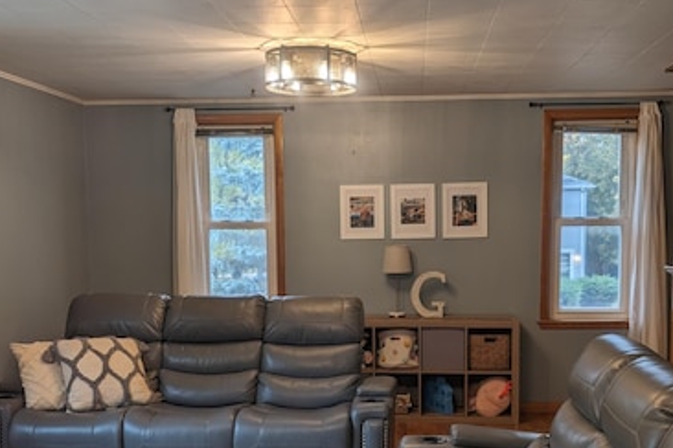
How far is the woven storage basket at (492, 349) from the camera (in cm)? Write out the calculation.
Endpoints: (468, 351), (511, 351)
Real size ≈ 31.2 cm
Apparent size = 511 − 468 = 43 px
Focal length ≈ 790 px
Distance from the camera = focal length × real size / apparent size = 790 × 31.2 / 43 = 573.2 cm
